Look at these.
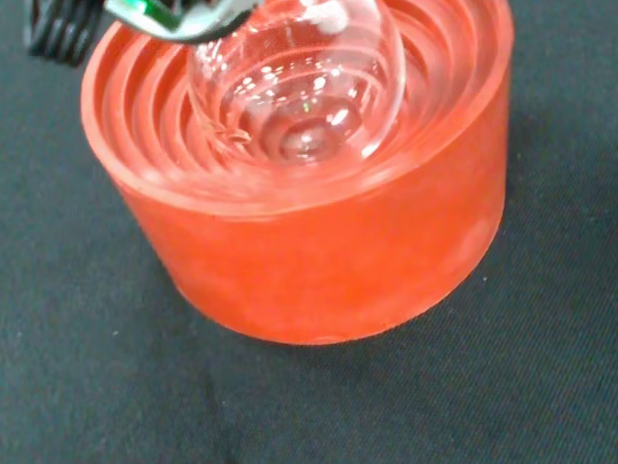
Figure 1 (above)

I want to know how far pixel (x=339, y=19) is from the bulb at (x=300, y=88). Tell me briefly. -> Roughly 0.016 metres.
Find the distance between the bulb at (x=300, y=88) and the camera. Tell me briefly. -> About 0.150 metres.
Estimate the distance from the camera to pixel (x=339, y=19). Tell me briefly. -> Depth: 0.146 metres.
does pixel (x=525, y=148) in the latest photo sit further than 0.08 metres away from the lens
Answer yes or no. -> yes
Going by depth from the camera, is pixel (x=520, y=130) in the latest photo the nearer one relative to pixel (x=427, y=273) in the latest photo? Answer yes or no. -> no
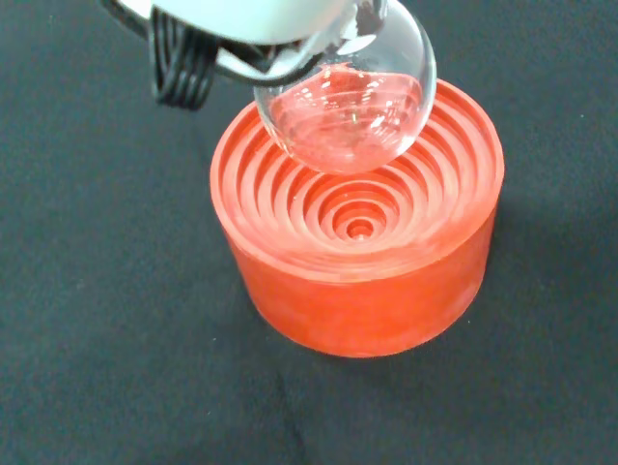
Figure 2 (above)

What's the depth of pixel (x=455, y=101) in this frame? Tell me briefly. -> Depth: 0.202 metres.
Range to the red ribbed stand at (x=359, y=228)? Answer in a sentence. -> It's 0.216 metres away.
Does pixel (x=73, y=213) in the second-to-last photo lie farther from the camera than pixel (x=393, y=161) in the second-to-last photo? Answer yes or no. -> yes
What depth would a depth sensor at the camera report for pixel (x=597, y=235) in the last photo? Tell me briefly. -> Depth: 0.224 metres.
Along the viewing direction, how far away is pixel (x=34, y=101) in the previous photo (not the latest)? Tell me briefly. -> Roughly 0.243 metres.
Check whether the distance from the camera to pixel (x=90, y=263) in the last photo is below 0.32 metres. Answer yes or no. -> yes
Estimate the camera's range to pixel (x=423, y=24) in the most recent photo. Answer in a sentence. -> That's 0.314 metres.
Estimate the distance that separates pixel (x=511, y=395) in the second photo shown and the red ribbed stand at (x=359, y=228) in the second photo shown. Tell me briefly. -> Around 0.076 metres.
